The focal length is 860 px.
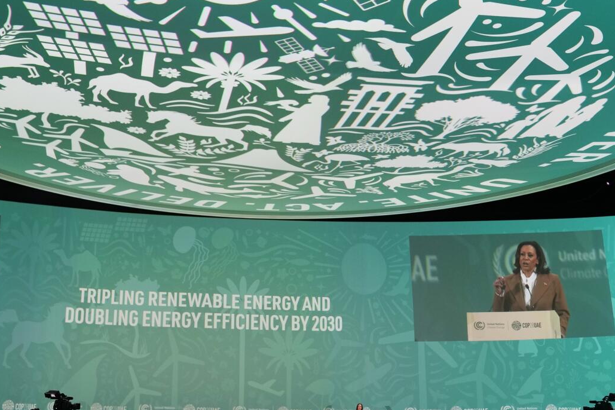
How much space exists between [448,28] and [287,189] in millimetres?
7321

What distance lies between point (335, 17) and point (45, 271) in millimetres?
13116

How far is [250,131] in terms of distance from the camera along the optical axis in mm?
11108

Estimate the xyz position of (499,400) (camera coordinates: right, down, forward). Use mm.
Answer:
(4339, 4377, 19927)

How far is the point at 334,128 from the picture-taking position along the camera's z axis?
11.0m

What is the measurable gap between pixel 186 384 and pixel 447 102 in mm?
11491

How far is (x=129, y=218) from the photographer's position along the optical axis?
775 inches

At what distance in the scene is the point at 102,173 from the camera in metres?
13.8

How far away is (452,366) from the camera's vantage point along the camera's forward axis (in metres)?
20.0

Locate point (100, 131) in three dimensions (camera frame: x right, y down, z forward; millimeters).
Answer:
(-2762, -984, 11319)

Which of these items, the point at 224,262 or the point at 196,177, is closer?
the point at 196,177

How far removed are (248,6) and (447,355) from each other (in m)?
14.2

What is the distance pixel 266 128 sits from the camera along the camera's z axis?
1094cm

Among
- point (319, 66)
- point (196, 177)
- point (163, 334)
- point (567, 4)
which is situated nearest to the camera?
point (567, 4)

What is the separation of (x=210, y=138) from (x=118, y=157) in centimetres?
197

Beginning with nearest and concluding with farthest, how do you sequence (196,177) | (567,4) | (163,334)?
1. (567,4)
2. (196,177)
3. (163,334)

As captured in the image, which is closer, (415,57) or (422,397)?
(415,57)

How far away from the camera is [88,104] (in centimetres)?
1015

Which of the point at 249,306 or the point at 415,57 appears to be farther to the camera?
the point at 249,306

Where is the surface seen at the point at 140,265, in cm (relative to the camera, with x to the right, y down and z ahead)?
(-379, 136, 1945)

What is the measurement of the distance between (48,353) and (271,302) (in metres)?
5.00

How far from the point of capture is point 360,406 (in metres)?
18.6

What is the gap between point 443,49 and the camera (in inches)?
327
